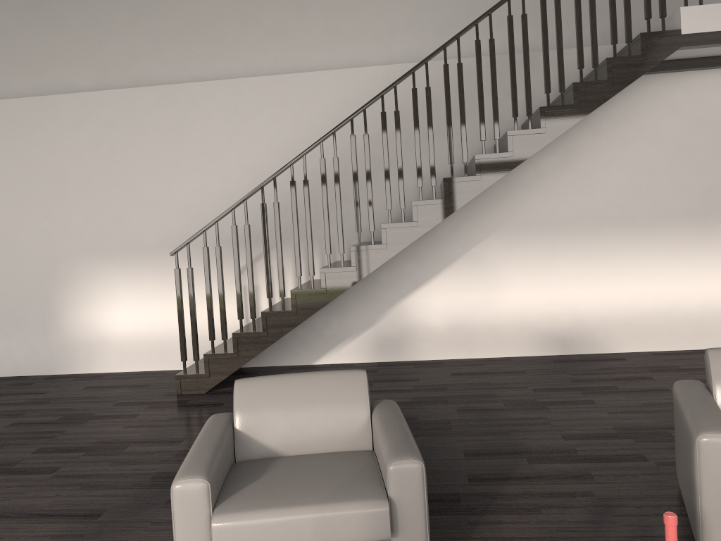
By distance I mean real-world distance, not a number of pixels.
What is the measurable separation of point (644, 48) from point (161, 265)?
197 inches

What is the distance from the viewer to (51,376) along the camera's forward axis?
6.70 meters

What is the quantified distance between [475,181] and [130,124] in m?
3.71

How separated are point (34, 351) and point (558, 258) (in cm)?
564

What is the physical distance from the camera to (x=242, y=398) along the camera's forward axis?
115 inches

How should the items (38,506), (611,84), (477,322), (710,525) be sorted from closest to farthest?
(710,525) < (38,506) < (611,84) < (477,322)

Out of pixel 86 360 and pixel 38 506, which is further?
pixel 86 360

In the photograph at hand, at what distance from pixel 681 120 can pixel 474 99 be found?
1986 millimetres

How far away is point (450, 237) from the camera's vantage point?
627cm

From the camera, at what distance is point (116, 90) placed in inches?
259

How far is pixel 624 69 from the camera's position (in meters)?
5.09

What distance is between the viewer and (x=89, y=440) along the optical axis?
4.46 meters

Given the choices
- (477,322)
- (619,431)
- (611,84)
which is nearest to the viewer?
(619,431)

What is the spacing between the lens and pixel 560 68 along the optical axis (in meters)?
5.14

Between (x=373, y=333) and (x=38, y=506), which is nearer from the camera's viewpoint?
(x=38, y=506)

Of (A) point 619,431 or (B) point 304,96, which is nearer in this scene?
(A) point 619,431

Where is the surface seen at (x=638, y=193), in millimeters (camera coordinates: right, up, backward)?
(2701, 515, -6066)

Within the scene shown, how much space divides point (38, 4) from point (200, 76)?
2245 mm

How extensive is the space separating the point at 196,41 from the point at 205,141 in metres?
1.72

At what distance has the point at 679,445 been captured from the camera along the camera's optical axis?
2.87 m

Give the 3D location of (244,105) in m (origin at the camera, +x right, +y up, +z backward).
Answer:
(-1.20, 1.45, -6.44)

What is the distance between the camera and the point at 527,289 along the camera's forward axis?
6.22 metres

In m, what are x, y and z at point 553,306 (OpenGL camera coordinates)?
(1.92, -0.60, -6.19)
